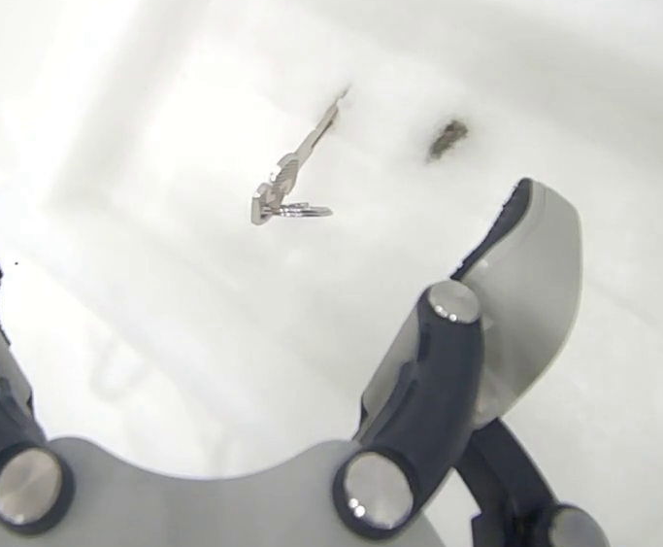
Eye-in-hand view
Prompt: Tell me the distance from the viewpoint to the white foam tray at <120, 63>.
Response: The camera is 15.6 centimeters from the white foam tray at <120, 63>.

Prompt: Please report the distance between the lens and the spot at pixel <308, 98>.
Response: That's 15.7 centimeters.

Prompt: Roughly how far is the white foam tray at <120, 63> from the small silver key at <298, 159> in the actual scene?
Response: Estimated: 8.0 centimeters.

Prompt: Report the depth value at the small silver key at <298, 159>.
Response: It's about 16.3 centimeters away.

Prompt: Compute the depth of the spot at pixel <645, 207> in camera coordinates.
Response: 14.6 centimeters.

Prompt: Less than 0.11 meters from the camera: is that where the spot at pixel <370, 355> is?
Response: No.

